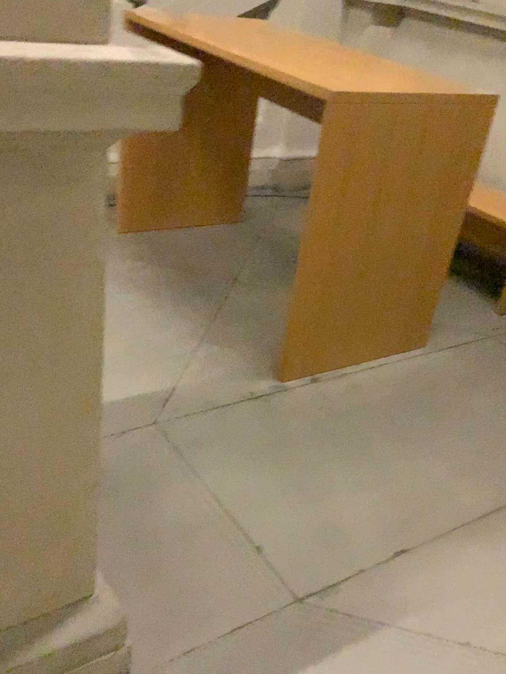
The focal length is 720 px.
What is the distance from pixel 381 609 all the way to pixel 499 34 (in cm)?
346

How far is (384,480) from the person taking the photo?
2.35 m

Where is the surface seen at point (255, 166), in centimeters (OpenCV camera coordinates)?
(2, -114, 482)

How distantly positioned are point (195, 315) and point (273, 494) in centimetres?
117

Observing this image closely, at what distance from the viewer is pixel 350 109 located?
234 centimetres

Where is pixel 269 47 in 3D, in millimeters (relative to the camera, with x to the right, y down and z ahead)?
(73, -1252, 3143)

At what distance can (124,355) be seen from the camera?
2.80 metres

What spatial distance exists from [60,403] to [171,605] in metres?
0.81

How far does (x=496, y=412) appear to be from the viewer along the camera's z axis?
2.79 meters

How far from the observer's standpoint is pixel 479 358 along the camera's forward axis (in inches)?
125

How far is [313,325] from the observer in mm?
2757

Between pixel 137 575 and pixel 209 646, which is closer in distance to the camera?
pixel 209 646

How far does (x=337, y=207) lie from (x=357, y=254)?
25 cm

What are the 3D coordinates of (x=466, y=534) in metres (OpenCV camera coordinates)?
(0.66, 0.61, 2.19)

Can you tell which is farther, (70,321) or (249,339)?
(249,339)

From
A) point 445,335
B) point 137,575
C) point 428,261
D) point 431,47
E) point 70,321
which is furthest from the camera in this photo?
point 431,47

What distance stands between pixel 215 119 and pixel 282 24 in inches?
40.0

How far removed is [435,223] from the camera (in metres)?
2.86

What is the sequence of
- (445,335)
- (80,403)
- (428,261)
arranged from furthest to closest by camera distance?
1. (445,335)
2. (428,261)
3. (80,403)

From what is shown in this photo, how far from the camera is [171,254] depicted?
3752mm

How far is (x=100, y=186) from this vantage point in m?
1.09

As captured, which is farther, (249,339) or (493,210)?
(493,210)

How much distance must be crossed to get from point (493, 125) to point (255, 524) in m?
2.96
